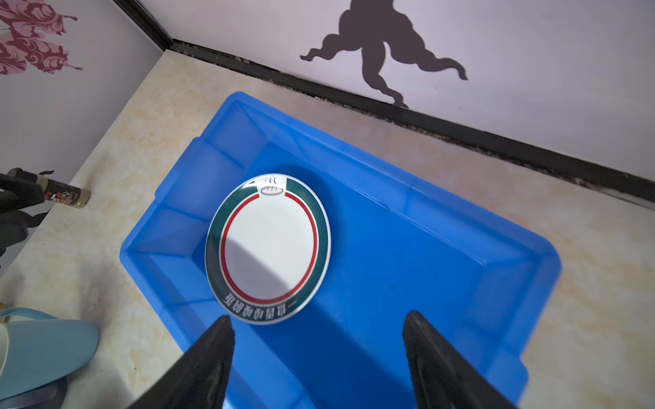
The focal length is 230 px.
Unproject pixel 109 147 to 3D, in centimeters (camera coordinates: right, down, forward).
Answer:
(-47.0, -9.8, 51.5)

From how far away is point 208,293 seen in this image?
0.976ft

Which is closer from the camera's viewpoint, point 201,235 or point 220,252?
point 220,252

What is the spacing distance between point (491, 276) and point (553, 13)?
0.725 feet

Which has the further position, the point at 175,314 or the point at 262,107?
the point at 262,107

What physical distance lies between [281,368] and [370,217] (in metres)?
0.195

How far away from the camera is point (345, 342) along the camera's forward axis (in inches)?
10.22

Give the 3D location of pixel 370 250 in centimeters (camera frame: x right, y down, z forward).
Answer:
(6.4, 6.4, 28.3)

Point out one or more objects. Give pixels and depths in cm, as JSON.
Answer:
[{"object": "small spice jar", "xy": [65, 192], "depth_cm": 44.7}]

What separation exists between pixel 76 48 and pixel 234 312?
2.109ft

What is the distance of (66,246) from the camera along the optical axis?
0.456 metres

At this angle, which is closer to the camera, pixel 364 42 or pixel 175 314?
pixel 175 314

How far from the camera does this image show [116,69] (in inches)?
22.05

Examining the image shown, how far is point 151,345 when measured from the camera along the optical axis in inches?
13.16

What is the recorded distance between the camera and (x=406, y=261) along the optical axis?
0.268 metres

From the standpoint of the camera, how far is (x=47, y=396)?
0.320 metres

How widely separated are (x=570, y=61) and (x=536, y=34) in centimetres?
4.0

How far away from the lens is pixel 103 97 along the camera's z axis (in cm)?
56.0
